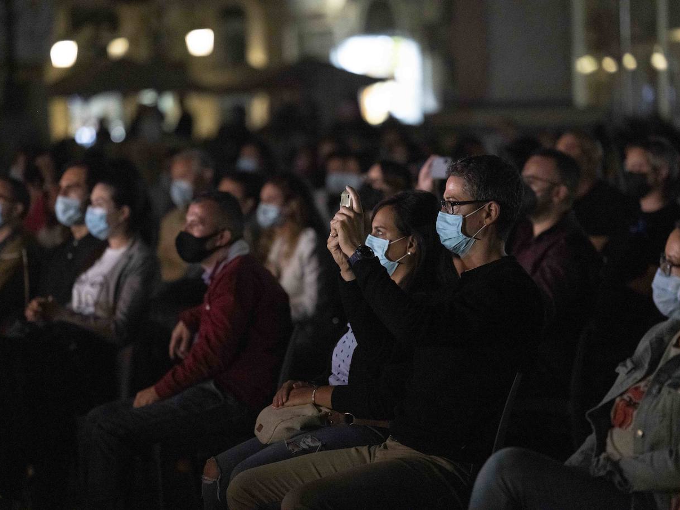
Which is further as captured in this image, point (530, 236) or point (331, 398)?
point (530, 236)

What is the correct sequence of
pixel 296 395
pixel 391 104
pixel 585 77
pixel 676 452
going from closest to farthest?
1. pixel 676 452
2. pixel 296 395
3. pixel 585 77
4. pixel 391 104

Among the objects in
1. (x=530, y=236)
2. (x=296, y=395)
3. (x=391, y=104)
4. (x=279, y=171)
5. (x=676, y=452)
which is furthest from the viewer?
(x=391, y=104)

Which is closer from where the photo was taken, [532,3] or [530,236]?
[530,236]

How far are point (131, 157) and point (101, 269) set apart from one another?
1702 centimetres

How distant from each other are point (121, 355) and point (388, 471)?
14.2ft

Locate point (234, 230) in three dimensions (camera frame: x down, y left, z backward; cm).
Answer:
(-12, 52, -1090)

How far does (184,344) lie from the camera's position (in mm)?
11065

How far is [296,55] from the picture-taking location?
243 feet

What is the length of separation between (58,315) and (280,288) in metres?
1.69

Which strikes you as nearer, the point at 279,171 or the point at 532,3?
the point at 279,171

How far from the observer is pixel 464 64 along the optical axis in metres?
56.7

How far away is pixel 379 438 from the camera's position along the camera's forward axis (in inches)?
337

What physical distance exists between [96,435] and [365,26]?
61.8 m

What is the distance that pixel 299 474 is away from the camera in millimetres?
8085

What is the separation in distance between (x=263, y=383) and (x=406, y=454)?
2630mm

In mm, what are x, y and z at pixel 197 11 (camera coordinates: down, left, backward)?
(-8034, 4712, -73783)

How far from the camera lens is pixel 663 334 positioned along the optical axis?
27.3ft

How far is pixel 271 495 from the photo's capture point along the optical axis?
802cm

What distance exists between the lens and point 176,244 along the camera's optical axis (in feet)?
35.9

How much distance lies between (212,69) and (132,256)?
6191 centimetres

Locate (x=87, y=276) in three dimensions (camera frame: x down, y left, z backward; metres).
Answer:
(0.12, 1.41, -12.41)

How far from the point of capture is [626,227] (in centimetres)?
1328
